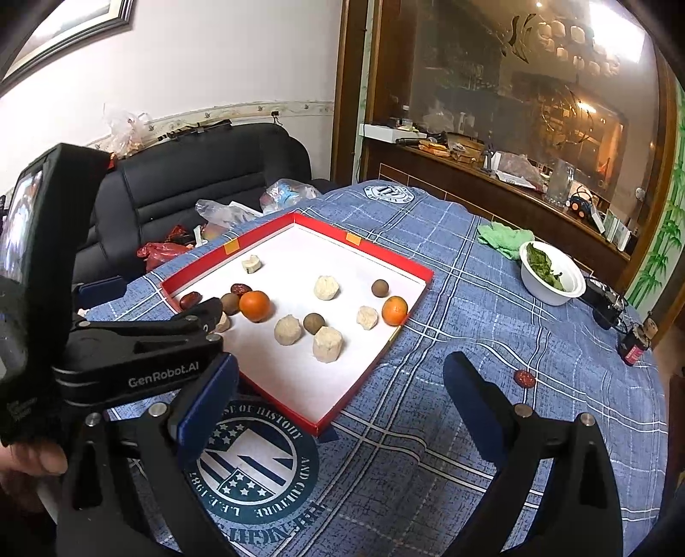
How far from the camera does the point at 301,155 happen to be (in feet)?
4.06

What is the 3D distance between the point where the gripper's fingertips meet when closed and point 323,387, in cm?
12.1

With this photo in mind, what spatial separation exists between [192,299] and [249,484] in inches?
8.74

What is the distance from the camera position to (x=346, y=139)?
1316 millimetres

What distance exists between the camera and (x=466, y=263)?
16.60 inches

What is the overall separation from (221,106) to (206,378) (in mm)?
1426

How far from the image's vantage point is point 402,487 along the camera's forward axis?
16.0 cm

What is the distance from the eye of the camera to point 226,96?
1.00m

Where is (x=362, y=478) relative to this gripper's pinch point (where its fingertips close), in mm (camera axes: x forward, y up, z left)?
(38, -119, -17)

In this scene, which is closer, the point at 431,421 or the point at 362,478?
the point at 362,478

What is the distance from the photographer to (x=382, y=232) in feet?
1.54

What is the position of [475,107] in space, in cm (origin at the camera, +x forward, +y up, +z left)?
(80.7, 72.5, -56.5)

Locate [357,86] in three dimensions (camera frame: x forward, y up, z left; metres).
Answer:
(1.132, 1.056, -0.098)

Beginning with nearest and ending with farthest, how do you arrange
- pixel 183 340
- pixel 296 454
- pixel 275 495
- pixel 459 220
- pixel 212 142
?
pixel 183 340 < pixel 275 495 < pixel 296 454 < pixel 459 220 < pixel 212 142

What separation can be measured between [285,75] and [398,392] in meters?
1.58

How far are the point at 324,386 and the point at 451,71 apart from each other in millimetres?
1269

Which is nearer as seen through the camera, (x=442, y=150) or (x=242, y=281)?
(x=242, y=281)

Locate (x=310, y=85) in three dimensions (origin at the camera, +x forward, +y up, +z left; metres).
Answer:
(1.236, 1.169, 0.171)

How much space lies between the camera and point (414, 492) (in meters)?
0.16

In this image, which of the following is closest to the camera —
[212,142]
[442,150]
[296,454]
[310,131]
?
[296,454]

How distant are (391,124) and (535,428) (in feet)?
4.22

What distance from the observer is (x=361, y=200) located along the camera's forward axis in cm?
57.7

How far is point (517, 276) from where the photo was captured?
408 mm

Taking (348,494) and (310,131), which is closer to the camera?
(348,494)

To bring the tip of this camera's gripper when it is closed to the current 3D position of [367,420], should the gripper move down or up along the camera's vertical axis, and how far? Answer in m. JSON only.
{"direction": "down", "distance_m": 0.086}

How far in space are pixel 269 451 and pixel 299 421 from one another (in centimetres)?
3.8

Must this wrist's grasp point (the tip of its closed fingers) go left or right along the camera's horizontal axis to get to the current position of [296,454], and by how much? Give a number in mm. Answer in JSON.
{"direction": "left", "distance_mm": 37}
